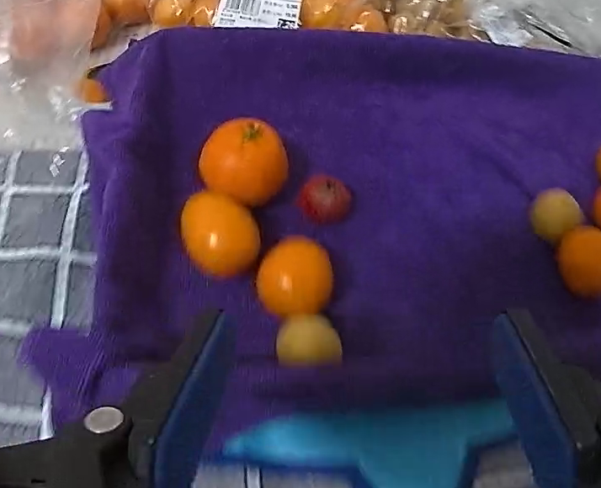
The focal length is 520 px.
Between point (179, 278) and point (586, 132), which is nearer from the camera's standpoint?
point (179, 278)

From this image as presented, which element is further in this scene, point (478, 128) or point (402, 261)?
point (478, 128)

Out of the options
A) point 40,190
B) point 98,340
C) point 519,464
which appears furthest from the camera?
point 40,190

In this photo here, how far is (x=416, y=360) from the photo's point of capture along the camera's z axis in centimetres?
18.4

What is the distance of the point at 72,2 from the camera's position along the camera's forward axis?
0.939 ft

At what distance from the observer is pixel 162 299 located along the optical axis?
22.1 cm

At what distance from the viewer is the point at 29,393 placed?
19.7cm

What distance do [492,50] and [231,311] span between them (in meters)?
0.229

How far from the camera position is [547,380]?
82mm

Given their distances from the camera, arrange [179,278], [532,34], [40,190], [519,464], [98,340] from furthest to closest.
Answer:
[532,34] > [40,190] > [179,278] > [519,464] > [98,340]

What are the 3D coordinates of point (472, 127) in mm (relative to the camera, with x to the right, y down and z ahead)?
(104, -70, 297)

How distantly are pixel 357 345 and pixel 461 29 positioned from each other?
0.230 metres

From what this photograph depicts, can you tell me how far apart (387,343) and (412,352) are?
0.44 inches

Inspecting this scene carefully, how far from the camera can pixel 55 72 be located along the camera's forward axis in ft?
0.872

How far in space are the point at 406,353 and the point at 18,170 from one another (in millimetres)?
222

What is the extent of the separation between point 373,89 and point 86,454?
277 mm

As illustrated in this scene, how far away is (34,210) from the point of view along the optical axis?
0.801 ft

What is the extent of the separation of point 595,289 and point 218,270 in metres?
0.178

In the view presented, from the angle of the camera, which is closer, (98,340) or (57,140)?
(98,340)

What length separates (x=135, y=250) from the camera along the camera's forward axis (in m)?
0.218

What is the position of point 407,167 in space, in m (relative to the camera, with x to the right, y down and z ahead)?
(0.058, -0.042, 0.277)

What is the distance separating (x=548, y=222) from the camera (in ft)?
0.795

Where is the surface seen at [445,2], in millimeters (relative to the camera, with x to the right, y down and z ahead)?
(99, -167, 323)
